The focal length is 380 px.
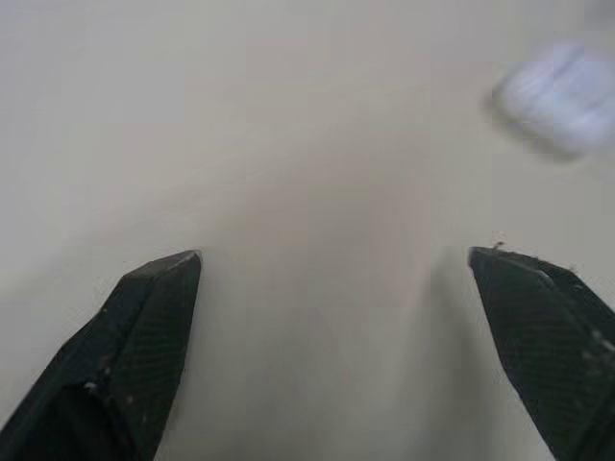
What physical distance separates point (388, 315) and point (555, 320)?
4.6 centimetres

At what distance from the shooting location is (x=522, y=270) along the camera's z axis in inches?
3.02

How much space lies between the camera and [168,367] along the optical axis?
7.6 centimetres

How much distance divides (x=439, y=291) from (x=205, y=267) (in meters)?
0.069

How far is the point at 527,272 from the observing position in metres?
0.075

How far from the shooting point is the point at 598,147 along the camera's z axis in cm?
15.3

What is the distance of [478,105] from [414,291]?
99mm

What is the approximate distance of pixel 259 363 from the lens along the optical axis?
93mm

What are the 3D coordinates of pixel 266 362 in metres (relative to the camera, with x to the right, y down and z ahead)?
(-0.010, 0.033, 0.094)

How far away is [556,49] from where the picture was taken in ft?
0.600

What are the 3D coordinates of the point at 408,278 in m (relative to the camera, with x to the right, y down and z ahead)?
(0.030, 0.014, 0.113)

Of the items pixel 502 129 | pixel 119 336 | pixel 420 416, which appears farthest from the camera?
pixel 502 129

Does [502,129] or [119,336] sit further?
[502,129]

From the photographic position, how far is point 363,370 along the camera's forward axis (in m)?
0.096

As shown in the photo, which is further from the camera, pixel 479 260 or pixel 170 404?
pixel 479 260

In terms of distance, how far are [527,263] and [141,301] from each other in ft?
0.252

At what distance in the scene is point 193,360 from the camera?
9.2 centimetres

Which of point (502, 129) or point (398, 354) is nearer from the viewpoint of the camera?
point (398, 354)

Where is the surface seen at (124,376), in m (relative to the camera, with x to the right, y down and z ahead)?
(-0.030, 0.024, 0.060)

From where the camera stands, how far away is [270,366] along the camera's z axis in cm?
9.3

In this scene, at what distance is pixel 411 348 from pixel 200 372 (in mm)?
55

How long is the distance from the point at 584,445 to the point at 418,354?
1.65 inches

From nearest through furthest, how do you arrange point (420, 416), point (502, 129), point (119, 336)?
point (119, 336) < point (420, 416) < point (502, 129)
